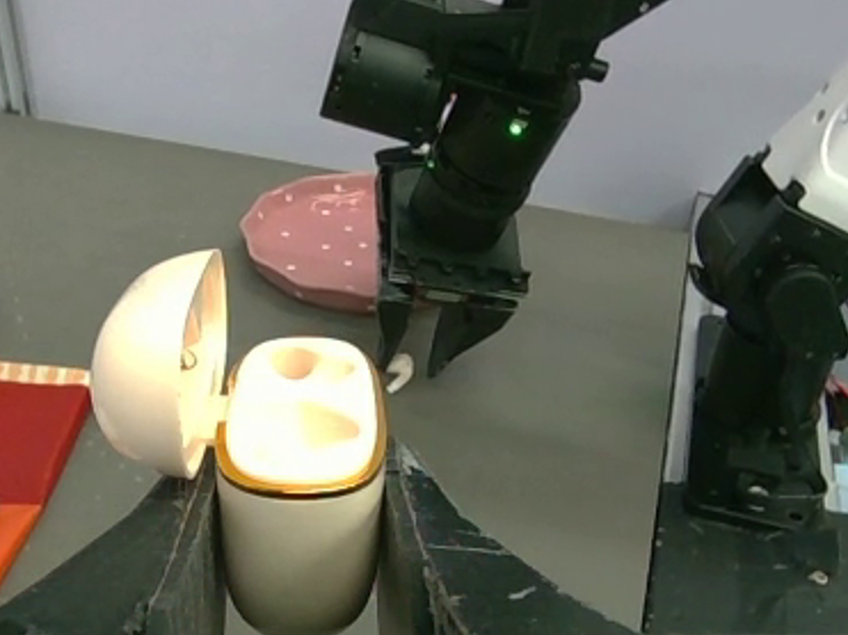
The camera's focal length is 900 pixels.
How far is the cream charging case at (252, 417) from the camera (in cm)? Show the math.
Real size: about 5.1 cm
Endpoints: (143, 274), (374, 577)
Size in the image = sqrt((374 - 143)^2 + (577 - 274)^2) = 381 px
Distance from the camera = focal length * real size / size in the image = 900 * 5.1 / 381 = 12.0 cm
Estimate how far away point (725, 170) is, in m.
0.77
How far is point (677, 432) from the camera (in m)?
0.54
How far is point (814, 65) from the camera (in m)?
0.70
